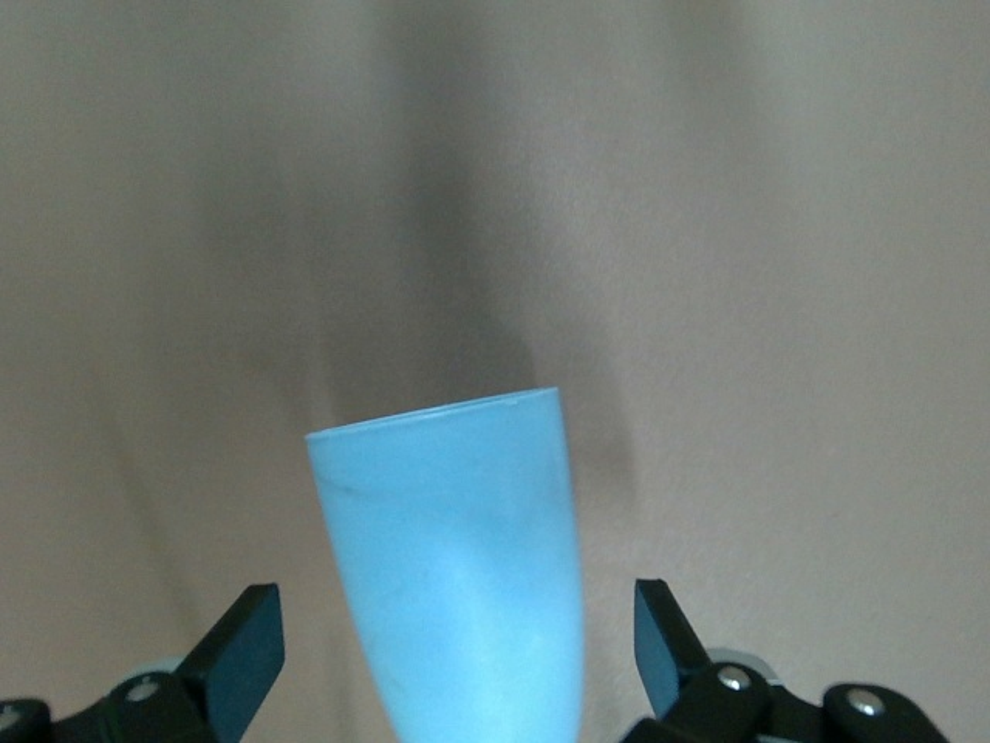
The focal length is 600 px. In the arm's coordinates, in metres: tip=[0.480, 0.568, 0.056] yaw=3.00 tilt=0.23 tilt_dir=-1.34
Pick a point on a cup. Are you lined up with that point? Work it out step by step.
Cup: at (455, 571)
Where the gripper would land: (459, 591)
Gap right in the picture: about 0.000 m
Gap up in the picture: about 0.006 m
Picture right, in the arm's axes = (cos(yaw), sin(yaw)) = (cos(3.00), sin(3.00)) = (-0.990, 0.141)
Picture up, in the arm's axes = (-sin(yaw), cos(yaw)) = (-0.141, -0.990)
Move = gap right * picture right + gap up * picture up = 0.000 * (-0.990, 0.141) + 0.006 * (-0.141, -0.990) = (-0.001, -0.006) m
Goal = tip + move = (0.480, 0.568) + (-0.001, -0.006) = (0.479, 0.562) m
Distance to move = sqrt((-0.001)^2 + (-0.006)^2) = 0.006 m
Lined up (within 0.02 m)? 0.006 < 0.02, so yes
